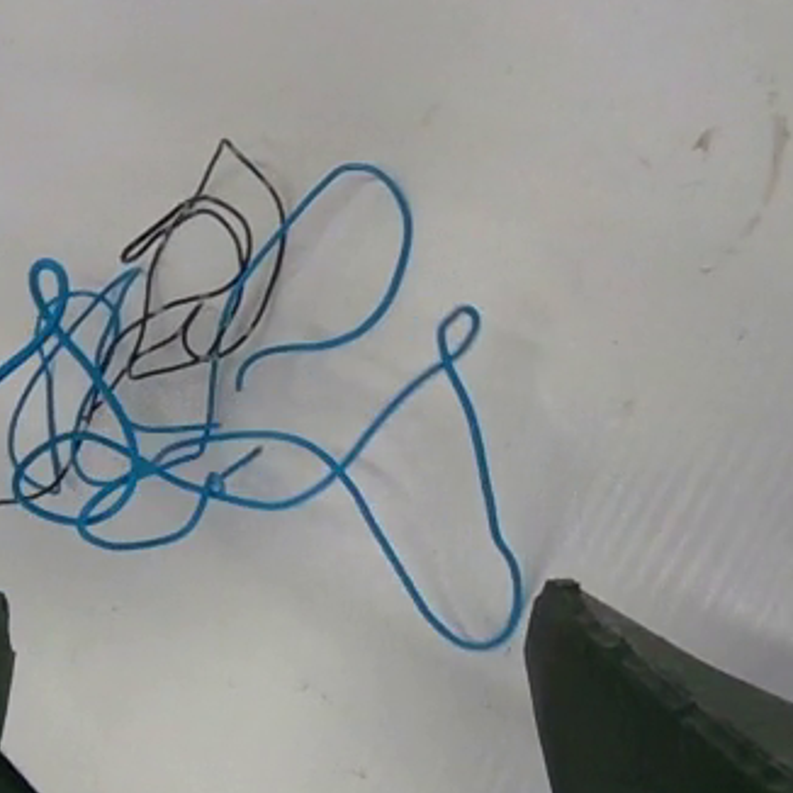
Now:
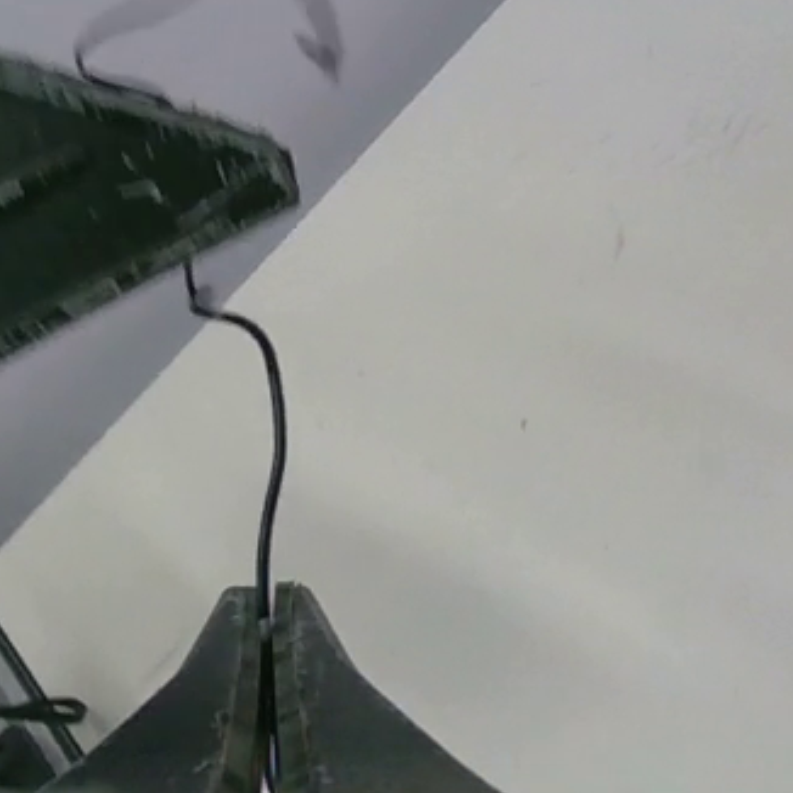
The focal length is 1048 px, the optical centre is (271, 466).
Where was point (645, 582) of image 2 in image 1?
[178, 60]
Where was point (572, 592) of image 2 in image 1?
[117, 105]
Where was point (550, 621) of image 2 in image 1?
[101, 147]
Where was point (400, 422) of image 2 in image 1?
out of view
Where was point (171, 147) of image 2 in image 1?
moved
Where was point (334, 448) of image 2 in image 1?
out of view
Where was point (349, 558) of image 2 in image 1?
out of view
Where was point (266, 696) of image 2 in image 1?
on the gripper
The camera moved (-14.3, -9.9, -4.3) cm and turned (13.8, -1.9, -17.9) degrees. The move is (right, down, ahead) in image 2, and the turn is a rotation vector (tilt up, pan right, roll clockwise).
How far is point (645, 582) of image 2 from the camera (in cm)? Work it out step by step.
Same point in image 1: (178, 60)
Lens distortion: small
Corrected for the turn = (178, 60) rotated by (-13.8, 1.9, 17.9) degrees = (301, 324)
Shift in x = 301 − 645 = -344 px
Pixels from centre = 301 − 271 = 30 px
Depth = (focal length × move right − pixels from centre × move ahead) / shift = (1048 × (-14.3) − 30 × (-4.3)) / (-344) = (-14986.4 − (-129)) / (-344) = -14857.4 / (-344) = 43.2 cm
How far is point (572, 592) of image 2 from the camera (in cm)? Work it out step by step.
Same point in image 1: (117, 105)
Lens distortion: small
Corrected for the turn = (117, 105) rotated by (-13.8, 1.9, 17.9) degrees = (233, 345)
Shift in x = 233 − 572 = -339 px
Pixels from centre = 233 − 271 = -38 px
Depth = (focal length × move right − pixels from centre × move ahead) / shift = (1048 × (-14.3) − (-38) × (-4.3)) / (-339) = (-14986.4 − 163.4) / (-339) = -15149.8 / (-339) = 44.7 cm
